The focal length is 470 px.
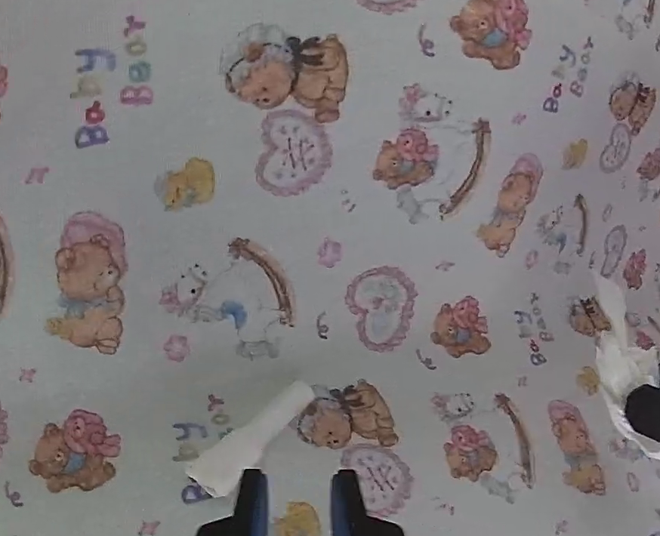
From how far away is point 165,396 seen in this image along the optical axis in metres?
0.154

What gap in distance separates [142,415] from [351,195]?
0.352ft

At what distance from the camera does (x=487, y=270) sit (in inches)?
8.05

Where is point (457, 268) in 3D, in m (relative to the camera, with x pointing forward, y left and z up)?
(0.197, -0.055, 0.001)

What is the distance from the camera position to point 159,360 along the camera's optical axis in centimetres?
15.4

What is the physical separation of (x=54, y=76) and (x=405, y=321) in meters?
0.160

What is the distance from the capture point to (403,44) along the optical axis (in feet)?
0.453

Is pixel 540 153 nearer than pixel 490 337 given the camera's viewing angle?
Yes

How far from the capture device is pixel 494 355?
20.4cm

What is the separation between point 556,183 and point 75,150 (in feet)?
0.631

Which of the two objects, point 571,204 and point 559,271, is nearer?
point 571,204

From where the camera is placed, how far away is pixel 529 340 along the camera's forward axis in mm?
217

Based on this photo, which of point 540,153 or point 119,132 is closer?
point 119,132

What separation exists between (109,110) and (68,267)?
5.1 centimetres

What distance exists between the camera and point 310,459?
152mm

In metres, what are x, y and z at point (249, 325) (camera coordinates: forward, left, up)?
(0.167, 0.029, -0.021)

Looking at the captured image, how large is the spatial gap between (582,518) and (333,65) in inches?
7.68

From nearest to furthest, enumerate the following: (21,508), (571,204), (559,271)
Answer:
(21,508), (571,204), (559,271)

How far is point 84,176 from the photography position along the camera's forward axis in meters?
0.123

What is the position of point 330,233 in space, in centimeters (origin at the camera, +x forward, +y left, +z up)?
(16.6, 0.0, 1.2)

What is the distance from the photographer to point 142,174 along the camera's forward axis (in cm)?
13.1

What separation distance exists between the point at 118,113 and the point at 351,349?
12.3cm

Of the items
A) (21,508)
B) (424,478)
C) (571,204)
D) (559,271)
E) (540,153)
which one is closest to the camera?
(21,508)
